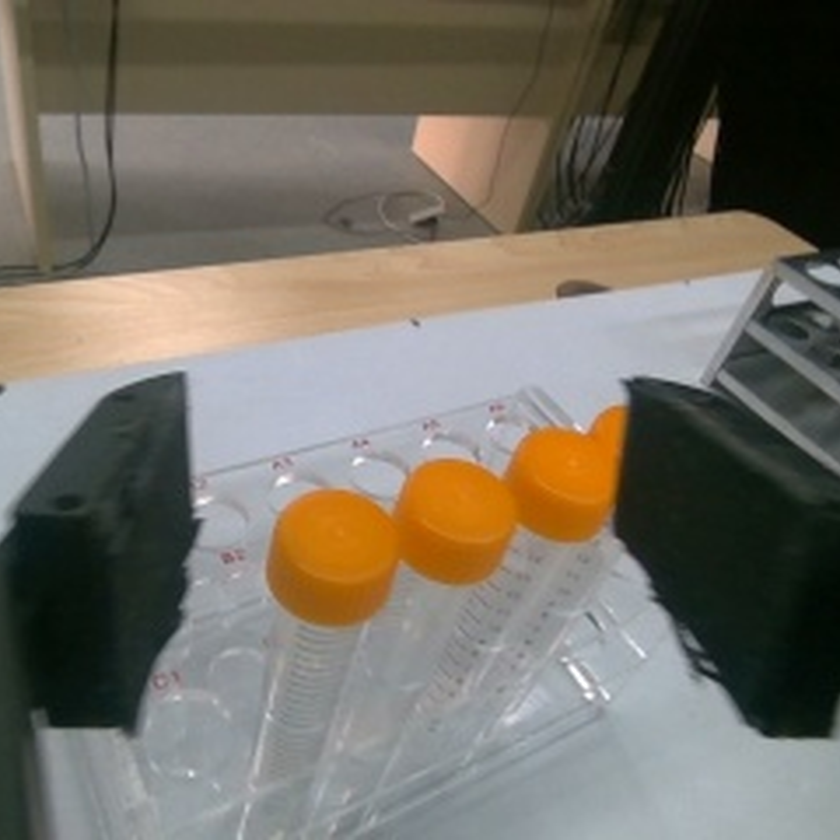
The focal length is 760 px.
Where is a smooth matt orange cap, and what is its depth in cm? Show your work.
Pixel: (561, 467)
Opposite edges: (537, 533), (585, 436)
Apparent size = sqrt((585 - 537)**2 + (533 - 436)**2) = 108 px
Physical size ~ 2.2 cm
Distance from the camera = focal length * physical size / apparent size = 760 * 2.2 / 108 = 15.5 cm
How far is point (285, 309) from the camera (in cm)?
41.8
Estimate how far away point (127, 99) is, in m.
1.36
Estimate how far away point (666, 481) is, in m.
0.09
